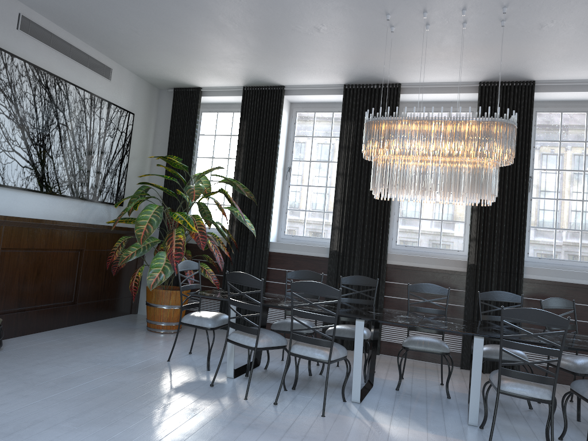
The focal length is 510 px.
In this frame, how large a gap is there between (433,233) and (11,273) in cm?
478

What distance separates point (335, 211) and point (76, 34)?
11.9 ft

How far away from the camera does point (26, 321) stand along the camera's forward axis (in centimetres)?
531

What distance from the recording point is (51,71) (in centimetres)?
545

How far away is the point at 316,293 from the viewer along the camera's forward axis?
12.4 feet

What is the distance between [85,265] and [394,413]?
409 cm

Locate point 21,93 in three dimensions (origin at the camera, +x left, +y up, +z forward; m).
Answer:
(2.69, 1.05, 5.03)

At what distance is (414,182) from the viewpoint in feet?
13.9

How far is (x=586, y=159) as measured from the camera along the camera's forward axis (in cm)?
590

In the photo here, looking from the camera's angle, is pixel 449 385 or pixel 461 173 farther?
pixel 449 385

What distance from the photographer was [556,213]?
592 centimetres

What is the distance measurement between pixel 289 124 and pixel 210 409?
445 cm

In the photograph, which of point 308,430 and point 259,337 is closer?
point 308,430

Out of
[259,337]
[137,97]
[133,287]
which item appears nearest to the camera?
[259,337]

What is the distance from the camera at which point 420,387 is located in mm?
4755

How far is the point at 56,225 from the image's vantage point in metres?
5.58

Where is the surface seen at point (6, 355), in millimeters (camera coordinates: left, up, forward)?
(2538, -1370, 4494)

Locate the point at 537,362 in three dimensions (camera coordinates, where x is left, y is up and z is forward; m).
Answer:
(-1.57, -1.04, 3.27)

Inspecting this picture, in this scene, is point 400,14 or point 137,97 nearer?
point 400,14

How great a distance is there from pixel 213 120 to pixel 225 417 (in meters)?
5.04

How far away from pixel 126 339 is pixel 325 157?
11.2 ft

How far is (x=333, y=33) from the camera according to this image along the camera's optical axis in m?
5.01

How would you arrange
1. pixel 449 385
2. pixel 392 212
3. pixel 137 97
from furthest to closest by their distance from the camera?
1. pixel 137 97
2. pixel 392 212
3. pixel 449 385
